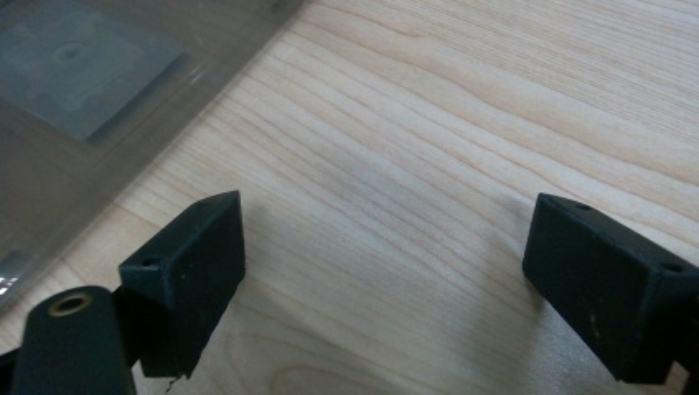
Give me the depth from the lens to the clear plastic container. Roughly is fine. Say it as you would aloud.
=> Thirteen centimetres
